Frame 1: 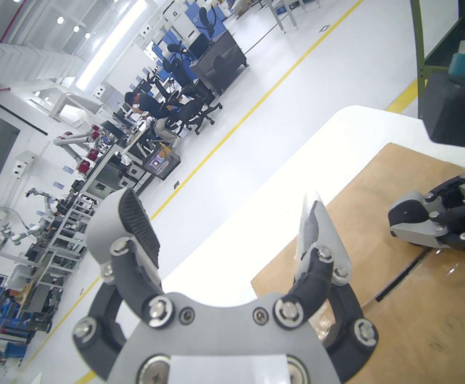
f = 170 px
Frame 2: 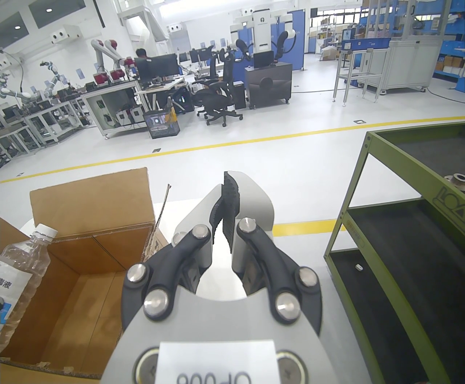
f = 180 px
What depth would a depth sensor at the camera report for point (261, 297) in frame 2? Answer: 62 mm
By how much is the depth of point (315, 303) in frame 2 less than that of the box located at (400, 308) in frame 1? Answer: 98 mm
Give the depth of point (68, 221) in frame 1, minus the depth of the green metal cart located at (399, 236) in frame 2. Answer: 3449 mm
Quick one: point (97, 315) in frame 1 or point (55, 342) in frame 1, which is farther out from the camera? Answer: point (55, 342) in frame 1
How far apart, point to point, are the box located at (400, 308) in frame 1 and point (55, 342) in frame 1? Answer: 4862 mm
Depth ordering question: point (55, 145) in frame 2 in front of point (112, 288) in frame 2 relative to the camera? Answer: no
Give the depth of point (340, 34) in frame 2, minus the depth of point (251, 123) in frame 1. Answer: 2997 mm
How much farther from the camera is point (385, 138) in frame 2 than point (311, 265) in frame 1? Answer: 389 mm
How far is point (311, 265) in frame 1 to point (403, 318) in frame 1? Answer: 182 mm
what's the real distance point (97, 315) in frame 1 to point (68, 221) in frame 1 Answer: 5494 mm
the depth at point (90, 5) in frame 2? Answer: 4021 mm
